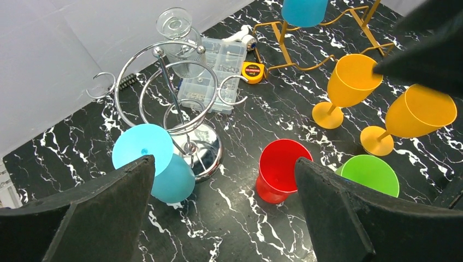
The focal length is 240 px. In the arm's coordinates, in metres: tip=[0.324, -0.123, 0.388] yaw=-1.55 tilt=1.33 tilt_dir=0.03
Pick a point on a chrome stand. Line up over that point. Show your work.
Chrome stand: pixel (205, 139)
Going straight down, the gripper lands at: (228, 220)
Gap right in the image ~ -0.054 m
Gap up in the image ~ 0.173 m
Image right, in the arm's axes = (cos(yaw), sin(yaw)) = (cos(-1.55), sin(-1.55)) = (0.021, -1.000)
Image up, in the arm's axes = (-sin(yaw), cos(yaw)) = (1.000, 0.021)
Move = gap right * image right + gap up * image up = -0.054 * (0.021, -1.000) + 0.173 * (1.000, 0.021) = (0.172, 0.058) m
Target = tip + move = (0.324, -0.123) + (0.172, 0.058) = (0.496, -0.065) m
Length of the move = sqrt(0.172**2 + 0.058**2) = 0.182 m
Lined up to begin with (within 0.02 m)? 0.182 >= 0.02, so no
